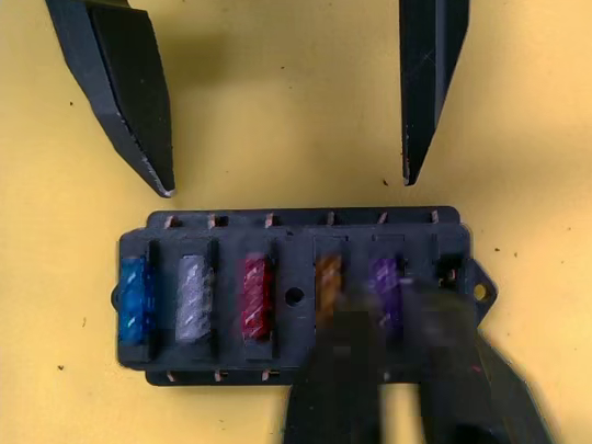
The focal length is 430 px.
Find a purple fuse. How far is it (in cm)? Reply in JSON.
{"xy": [386, 277], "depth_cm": 10.2}
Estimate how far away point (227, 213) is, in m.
0.122
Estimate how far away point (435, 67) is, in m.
0.099
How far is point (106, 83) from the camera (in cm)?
10.3
